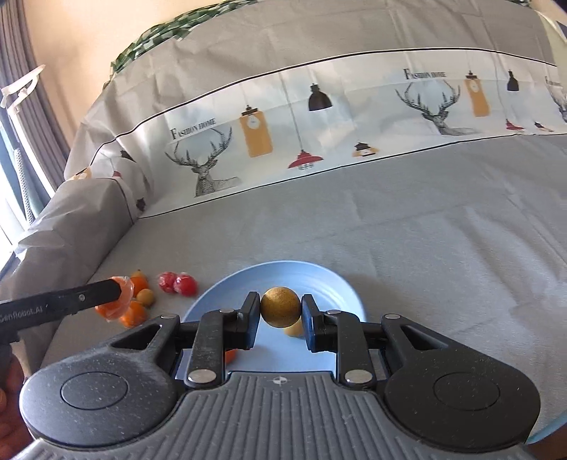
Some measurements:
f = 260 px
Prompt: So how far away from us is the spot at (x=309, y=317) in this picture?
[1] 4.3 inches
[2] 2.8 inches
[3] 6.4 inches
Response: [1]

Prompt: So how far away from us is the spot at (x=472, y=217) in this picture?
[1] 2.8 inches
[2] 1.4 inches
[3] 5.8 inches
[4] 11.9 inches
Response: [4]

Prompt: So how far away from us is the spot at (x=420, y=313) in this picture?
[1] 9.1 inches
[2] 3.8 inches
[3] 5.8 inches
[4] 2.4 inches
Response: [1]

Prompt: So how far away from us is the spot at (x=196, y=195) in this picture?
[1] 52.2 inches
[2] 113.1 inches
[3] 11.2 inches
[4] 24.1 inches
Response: [4]

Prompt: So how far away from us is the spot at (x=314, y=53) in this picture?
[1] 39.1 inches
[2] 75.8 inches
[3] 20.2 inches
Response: [3]

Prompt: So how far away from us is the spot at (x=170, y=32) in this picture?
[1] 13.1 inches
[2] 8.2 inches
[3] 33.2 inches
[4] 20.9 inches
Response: [4]

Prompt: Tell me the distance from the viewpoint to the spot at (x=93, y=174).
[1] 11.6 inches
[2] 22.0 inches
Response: [2]

